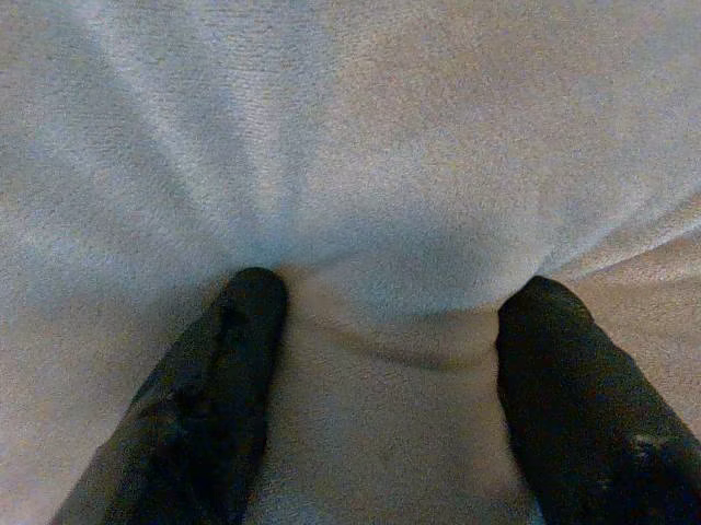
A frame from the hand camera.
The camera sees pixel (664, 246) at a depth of 0.090 m.
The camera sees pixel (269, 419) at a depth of 0.073 m.
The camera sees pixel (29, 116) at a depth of 0.075 m.
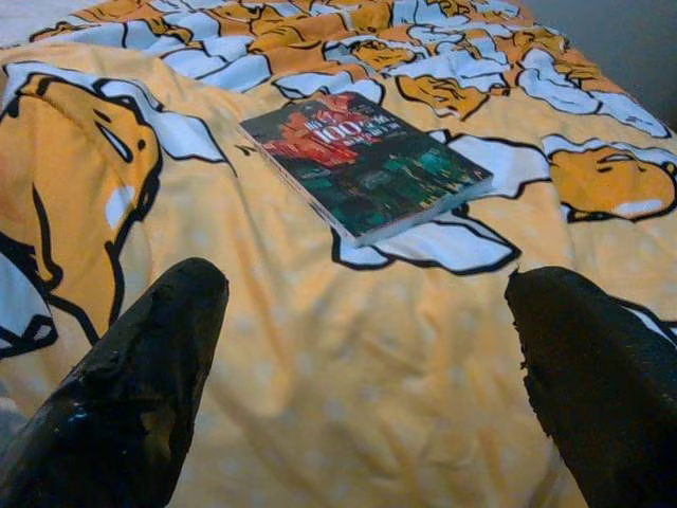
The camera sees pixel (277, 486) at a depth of 0.239 m.
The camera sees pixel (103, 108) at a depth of 0.283 m.
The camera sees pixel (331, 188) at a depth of 0.337 m.
